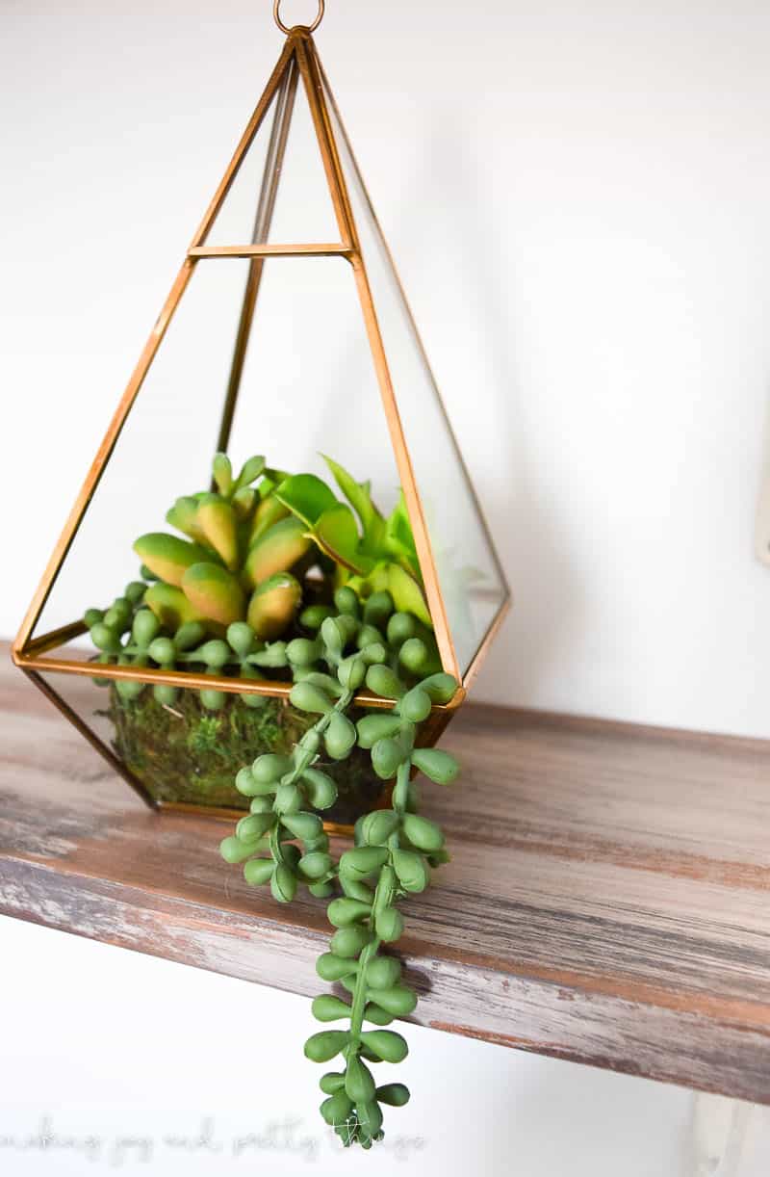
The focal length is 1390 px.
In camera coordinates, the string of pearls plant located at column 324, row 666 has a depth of 385 mm.
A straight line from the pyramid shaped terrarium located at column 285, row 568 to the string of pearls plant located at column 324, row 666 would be 33 mm long.
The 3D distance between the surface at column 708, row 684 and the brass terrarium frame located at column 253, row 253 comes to 216 mm.
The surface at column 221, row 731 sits 388 mm from the camera.
